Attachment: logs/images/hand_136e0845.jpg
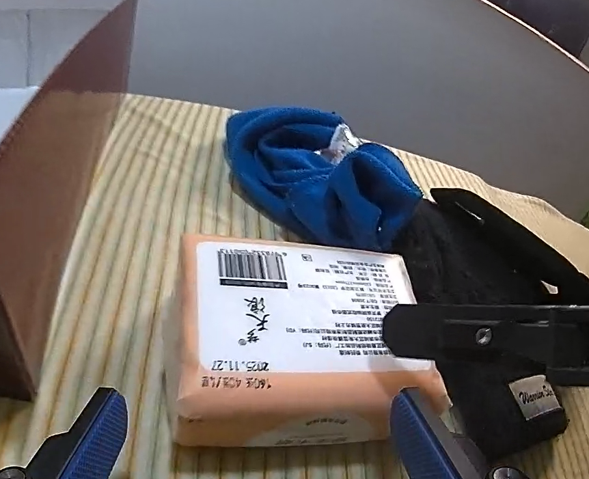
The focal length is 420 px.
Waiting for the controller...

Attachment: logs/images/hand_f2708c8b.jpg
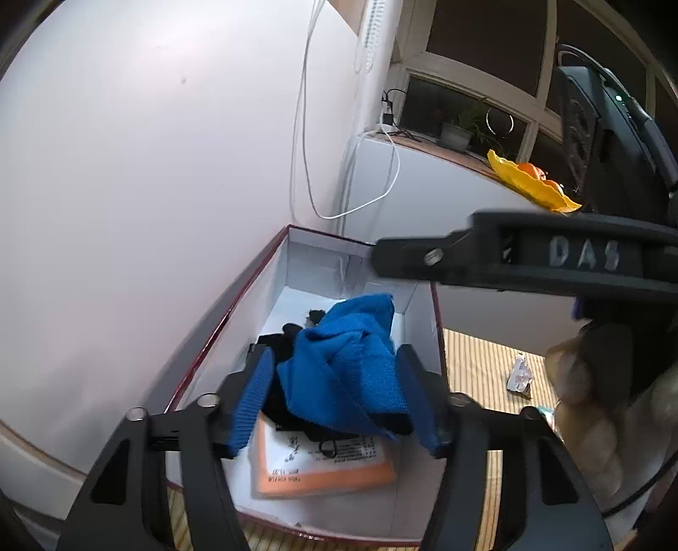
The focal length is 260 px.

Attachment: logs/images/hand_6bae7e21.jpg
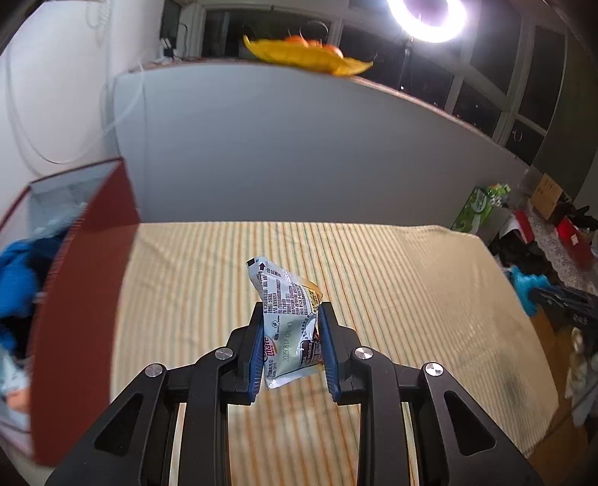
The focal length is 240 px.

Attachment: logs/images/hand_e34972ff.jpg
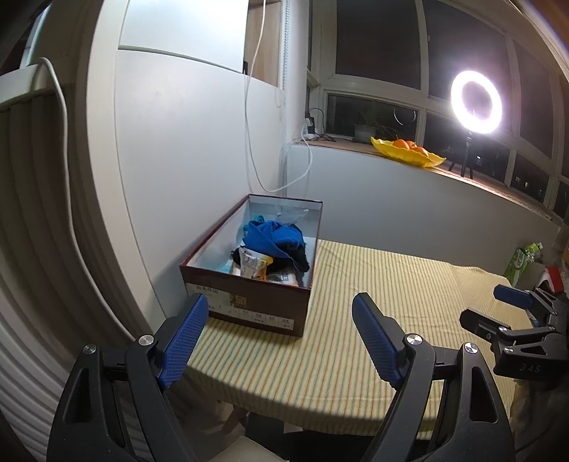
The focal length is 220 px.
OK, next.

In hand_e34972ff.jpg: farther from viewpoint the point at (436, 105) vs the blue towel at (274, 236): the point at (436, 105)
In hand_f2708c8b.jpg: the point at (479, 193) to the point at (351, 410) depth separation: 33.9 cm
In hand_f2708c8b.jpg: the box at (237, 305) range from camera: 21.7 cm
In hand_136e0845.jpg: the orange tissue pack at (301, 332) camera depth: 15.7 cm
